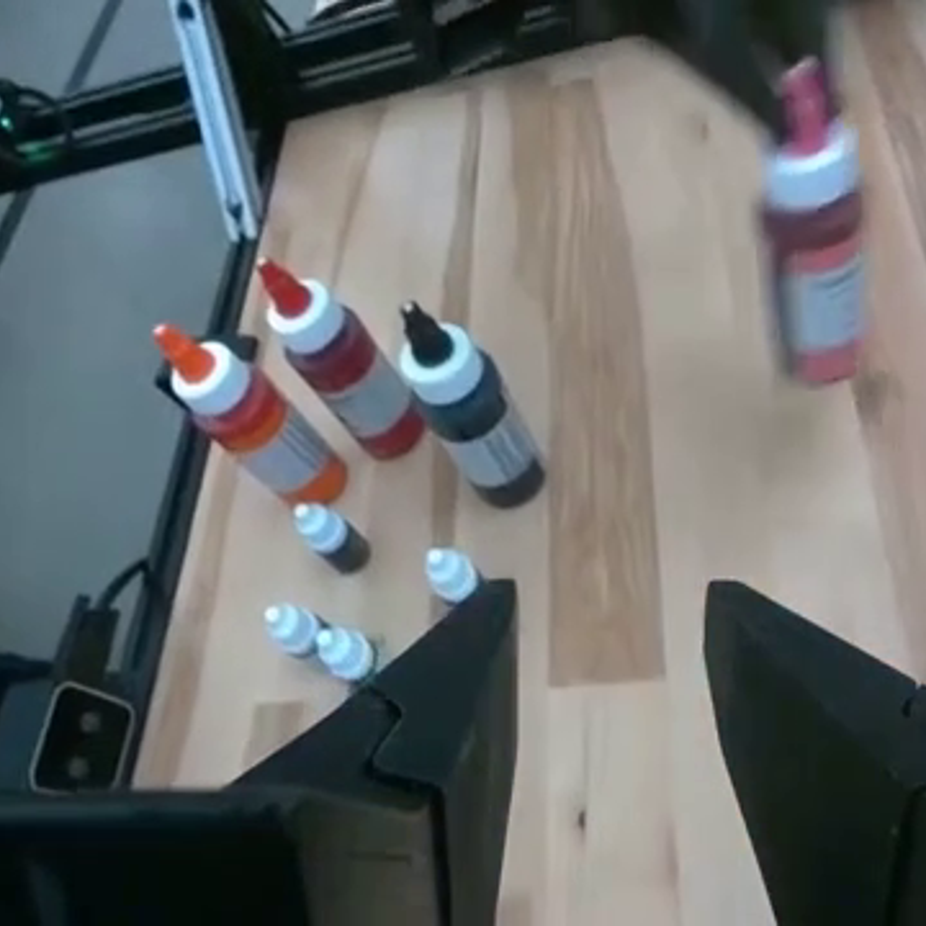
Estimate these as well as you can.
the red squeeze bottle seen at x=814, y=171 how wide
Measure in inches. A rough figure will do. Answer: 1 in wide.
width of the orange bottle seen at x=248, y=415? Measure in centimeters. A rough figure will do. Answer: About 3 cm across.
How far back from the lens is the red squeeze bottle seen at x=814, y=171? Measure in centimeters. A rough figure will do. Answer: Depth: 25 cm.
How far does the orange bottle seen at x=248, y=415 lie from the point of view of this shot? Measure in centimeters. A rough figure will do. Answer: Looks like 34 cm.
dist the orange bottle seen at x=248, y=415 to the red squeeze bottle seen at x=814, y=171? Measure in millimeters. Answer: That's roughly 231 mm.
